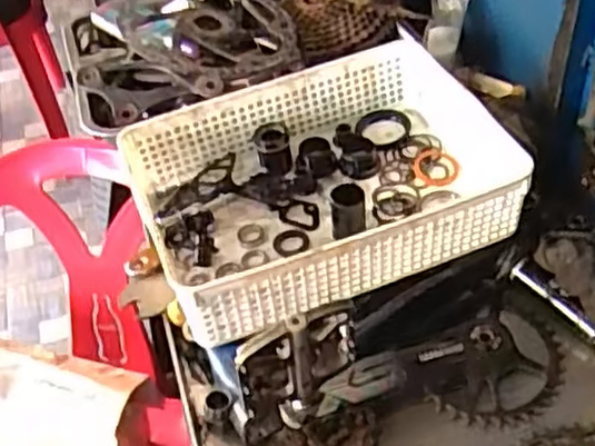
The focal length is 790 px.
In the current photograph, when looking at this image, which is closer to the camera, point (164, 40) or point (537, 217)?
point (537, 217)

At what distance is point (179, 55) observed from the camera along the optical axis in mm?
852

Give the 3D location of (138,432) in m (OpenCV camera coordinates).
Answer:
(-0.216, 0.284, 1.104)

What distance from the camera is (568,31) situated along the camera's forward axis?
28.35 inches

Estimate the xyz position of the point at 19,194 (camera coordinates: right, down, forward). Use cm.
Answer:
(-37.5, -4.1, 108.2)

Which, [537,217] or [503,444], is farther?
[537,217]

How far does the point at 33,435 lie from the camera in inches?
41.37

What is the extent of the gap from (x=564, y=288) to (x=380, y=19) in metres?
0.385

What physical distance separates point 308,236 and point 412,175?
0.423 feet

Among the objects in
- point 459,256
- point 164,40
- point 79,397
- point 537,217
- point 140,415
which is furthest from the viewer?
point 140,415

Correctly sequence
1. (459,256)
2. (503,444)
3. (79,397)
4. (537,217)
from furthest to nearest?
(79,397) → (537,217) → (459,256) → (503,444)

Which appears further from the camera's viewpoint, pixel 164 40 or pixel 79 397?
pixel 79 397

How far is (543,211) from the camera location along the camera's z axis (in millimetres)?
777

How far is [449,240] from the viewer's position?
68.7 centimetres

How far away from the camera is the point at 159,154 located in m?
0.804

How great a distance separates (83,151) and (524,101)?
1.861 ft

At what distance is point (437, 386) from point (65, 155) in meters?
0.622

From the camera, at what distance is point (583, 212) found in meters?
0.748

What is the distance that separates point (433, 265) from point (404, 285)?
0.032m

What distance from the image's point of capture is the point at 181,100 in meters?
0.837

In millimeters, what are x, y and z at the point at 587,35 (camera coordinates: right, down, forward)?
(264, -171, 695)

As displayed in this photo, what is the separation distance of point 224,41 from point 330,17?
0.132m

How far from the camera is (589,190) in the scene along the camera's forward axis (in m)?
0.735
